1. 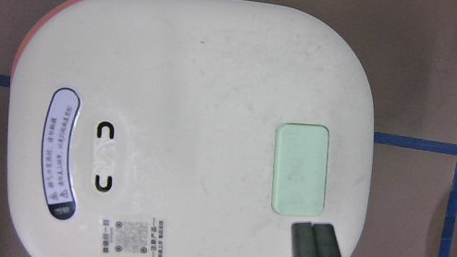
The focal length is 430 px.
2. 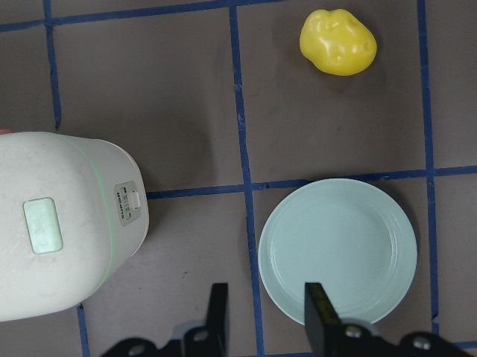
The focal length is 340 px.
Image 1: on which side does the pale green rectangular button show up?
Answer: right
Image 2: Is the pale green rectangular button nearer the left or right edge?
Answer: left
